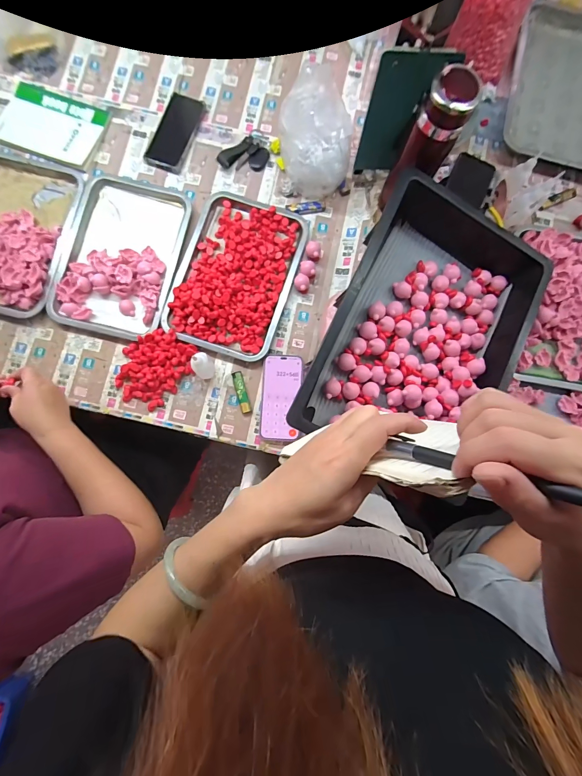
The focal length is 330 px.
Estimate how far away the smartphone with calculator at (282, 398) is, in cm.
62.4
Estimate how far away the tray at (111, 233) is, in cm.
64.9
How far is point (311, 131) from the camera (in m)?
0.57
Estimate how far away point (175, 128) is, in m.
0.69
